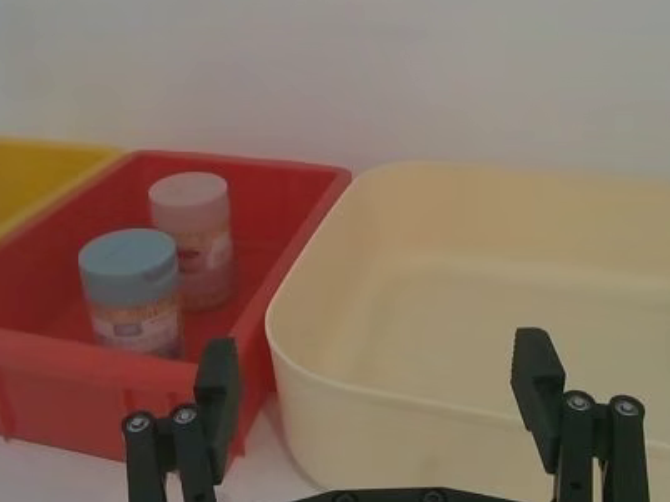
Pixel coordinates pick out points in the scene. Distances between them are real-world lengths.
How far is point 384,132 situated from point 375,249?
0.117 metres

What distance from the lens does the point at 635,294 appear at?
0.443 m

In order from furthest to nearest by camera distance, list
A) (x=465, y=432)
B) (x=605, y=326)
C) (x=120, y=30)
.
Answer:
1. (x=120, y=30)
2. (x=605, y=326)
3. (x=465, y=432)

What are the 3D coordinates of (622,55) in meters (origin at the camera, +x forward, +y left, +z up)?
(0.446, -0.202, 0.137)

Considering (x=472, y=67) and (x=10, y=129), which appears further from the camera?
(x=10, y=129)

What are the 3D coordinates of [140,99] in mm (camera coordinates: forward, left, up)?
(582, 174, 136)

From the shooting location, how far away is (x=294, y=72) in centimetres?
53.5

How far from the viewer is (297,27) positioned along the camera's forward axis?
51.5 cm

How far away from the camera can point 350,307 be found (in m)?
0.432

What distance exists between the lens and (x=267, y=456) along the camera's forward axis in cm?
33.1

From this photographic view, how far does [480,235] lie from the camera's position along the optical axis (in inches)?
18.96

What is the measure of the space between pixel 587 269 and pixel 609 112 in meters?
0.116

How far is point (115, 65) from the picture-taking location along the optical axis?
0.573m

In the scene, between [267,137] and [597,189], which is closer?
[597,189]

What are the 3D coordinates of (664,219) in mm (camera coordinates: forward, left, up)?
(435, -222, 21)

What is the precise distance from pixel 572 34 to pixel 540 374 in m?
0.366

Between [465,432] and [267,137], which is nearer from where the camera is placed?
[465,432]

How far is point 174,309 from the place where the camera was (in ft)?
1.186

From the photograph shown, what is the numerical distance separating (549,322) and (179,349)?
23.2 cm

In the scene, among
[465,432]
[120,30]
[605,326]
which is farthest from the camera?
[120,30]

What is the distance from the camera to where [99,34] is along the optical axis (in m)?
0.562

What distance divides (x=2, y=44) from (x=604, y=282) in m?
0.552

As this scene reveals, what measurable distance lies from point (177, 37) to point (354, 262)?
0.263 meters
